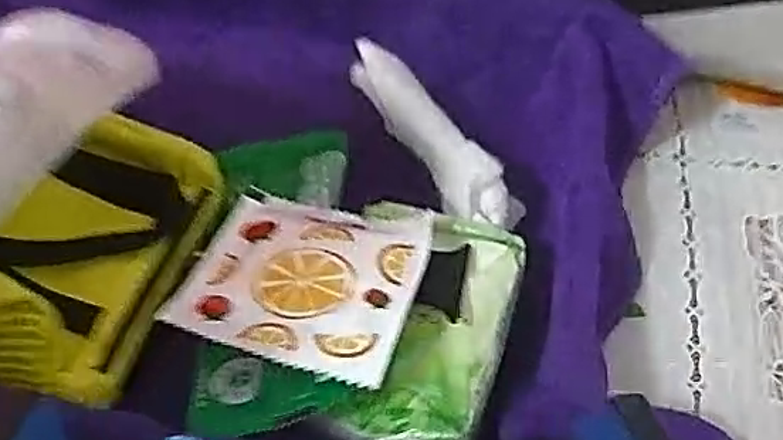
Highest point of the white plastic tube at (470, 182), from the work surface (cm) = 4.1
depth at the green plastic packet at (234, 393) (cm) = 24.7
